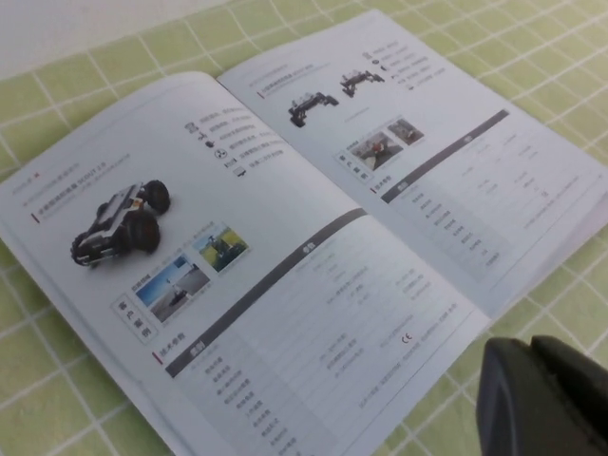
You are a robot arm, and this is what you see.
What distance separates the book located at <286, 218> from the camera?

16.4 in

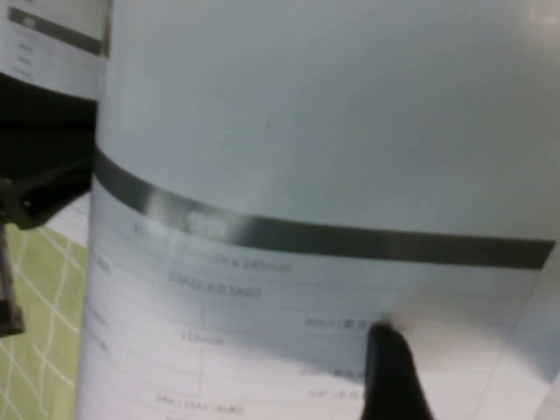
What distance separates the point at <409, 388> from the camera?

3.5 in

